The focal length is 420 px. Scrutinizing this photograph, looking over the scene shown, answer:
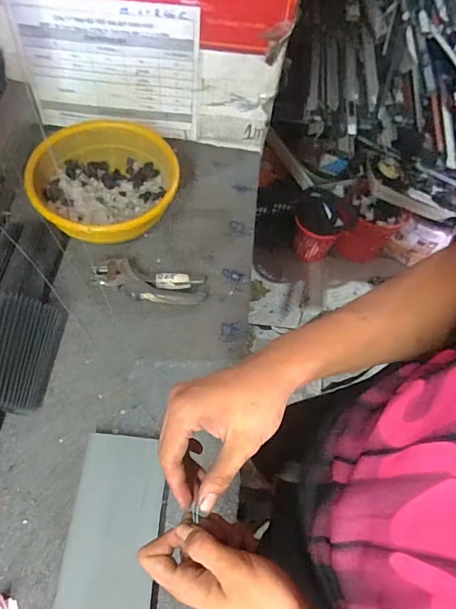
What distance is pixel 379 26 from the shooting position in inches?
58.49

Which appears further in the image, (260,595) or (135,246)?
(135,246)

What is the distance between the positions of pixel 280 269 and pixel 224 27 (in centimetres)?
117.1

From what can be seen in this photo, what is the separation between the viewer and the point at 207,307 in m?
0.652

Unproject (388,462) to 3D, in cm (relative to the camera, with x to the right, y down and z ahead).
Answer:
(11.1, 11.6, 30.4)

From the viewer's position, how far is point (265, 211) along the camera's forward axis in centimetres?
181.0

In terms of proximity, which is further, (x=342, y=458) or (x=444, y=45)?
(x=444, y=45)

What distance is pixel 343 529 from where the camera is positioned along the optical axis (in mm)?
329

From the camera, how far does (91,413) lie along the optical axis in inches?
20.92

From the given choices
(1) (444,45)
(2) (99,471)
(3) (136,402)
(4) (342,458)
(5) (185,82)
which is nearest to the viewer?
(4) (342,458)

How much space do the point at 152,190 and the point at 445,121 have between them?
4.667 ft

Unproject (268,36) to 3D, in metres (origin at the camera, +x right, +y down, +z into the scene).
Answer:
(0.049, -0.376, 0.683)

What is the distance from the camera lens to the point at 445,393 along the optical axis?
0.934 ft

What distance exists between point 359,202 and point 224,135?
1.074 meters

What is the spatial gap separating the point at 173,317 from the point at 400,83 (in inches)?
54.27

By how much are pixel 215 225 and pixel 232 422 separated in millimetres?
464

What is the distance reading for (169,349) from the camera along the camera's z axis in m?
0.602

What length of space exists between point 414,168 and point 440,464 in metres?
1.616

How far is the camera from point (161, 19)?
678mm

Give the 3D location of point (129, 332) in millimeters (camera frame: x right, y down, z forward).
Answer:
(-151, 46, 611)

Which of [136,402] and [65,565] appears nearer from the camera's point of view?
[65,565]

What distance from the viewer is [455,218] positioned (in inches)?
67.30

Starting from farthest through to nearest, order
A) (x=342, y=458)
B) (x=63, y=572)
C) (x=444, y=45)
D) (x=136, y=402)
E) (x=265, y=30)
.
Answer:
(x=444, y=45) → (x=265, y=30) → (x=136, y=402) → (x=63, y=572) → (x=342, y=458)
